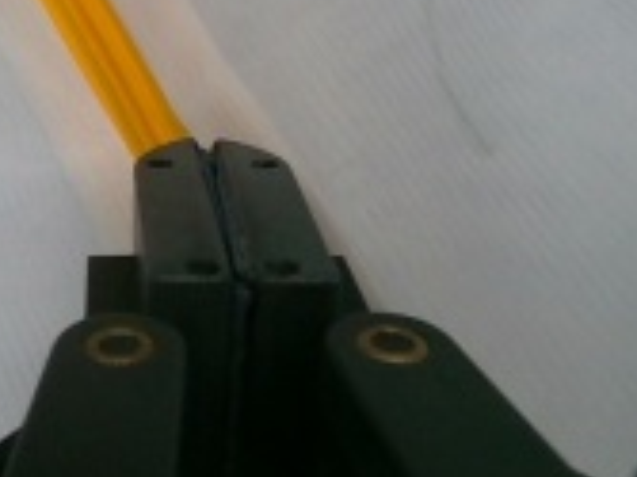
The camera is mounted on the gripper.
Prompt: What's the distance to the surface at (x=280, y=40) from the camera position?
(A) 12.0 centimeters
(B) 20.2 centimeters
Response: A

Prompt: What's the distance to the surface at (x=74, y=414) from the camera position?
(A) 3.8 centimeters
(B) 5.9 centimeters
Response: B

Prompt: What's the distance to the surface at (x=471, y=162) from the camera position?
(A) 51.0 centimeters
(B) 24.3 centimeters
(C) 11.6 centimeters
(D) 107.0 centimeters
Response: C

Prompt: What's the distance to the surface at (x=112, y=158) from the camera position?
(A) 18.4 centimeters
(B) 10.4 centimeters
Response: B

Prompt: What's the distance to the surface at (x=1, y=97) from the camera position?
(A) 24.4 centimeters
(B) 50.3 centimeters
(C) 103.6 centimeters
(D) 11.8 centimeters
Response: D

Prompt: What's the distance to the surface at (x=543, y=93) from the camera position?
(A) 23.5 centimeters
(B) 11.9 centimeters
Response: B

